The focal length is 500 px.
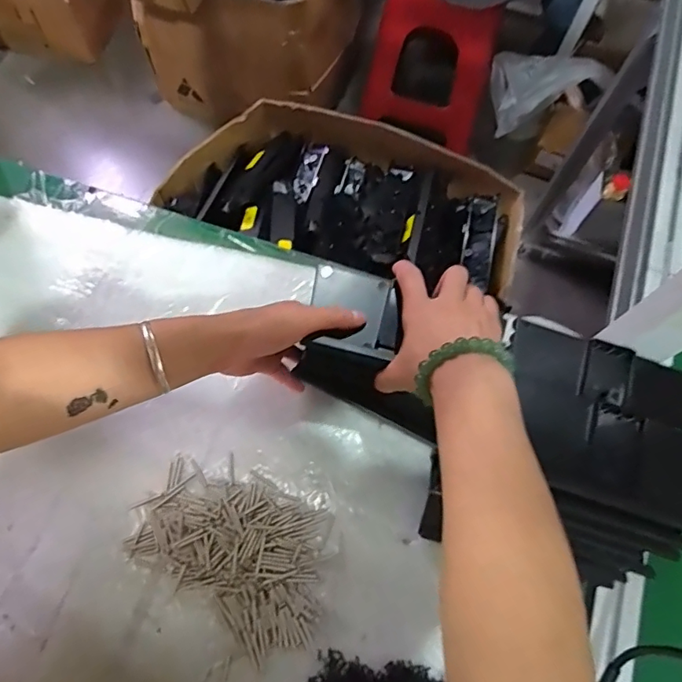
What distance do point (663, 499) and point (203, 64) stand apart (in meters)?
1.61

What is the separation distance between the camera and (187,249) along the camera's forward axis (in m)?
0.56

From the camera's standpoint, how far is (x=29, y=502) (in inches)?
17.60

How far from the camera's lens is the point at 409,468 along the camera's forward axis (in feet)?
1.55

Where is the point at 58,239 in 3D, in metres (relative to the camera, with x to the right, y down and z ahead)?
(-0.318, -0.114, 0.562)

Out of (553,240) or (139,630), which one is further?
(553,240)

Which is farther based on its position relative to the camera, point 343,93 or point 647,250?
point 343,93

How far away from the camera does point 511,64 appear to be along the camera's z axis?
4.450 ft

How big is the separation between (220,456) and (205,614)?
135 millimetres

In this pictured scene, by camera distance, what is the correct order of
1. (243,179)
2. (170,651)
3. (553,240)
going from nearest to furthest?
(170,651), (243,179), (553,240)

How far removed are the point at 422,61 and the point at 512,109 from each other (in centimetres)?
51.9

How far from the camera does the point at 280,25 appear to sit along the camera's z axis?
50.55 inches

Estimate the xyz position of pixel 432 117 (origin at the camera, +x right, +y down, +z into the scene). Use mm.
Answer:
(274, -670, 1517)

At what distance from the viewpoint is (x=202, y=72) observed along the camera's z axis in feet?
5.03

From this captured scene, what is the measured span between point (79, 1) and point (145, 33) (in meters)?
0.23

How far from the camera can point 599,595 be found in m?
0.44

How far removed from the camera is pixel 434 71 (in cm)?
169.0

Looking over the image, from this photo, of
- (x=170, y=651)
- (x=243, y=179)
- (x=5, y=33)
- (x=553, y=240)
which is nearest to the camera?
(x=170, y=651)

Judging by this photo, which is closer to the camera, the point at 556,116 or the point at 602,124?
the point at 602,124

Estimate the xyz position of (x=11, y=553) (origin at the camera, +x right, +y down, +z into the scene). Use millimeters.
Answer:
(-292, 188, 433)

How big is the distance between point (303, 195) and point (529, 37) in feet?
3.98

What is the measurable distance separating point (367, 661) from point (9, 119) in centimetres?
193.6

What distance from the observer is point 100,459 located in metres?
0.46
